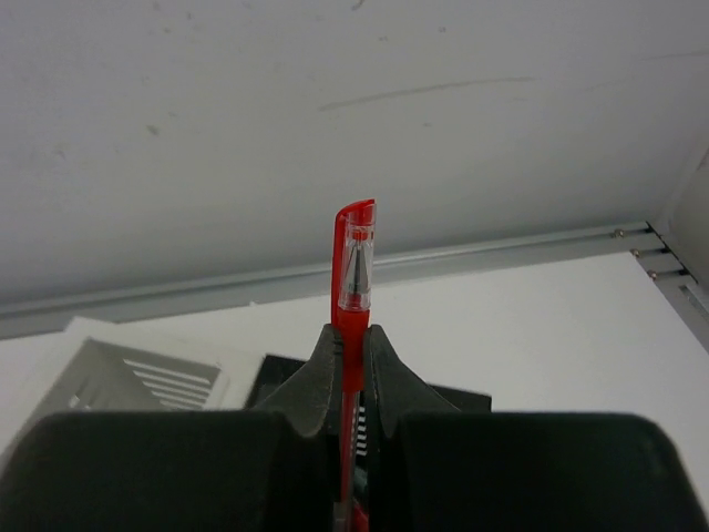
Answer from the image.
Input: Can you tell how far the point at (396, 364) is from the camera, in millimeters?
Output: Approximately 107 mm
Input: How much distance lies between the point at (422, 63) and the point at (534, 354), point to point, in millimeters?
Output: Approximately 241 mm
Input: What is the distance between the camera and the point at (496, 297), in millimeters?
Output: Approximately 384 mm
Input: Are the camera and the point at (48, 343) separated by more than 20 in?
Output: No
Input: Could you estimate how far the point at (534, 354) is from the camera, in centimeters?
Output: Approximately 34.6 cm
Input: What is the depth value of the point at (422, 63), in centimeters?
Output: Approximately 32.6 cm
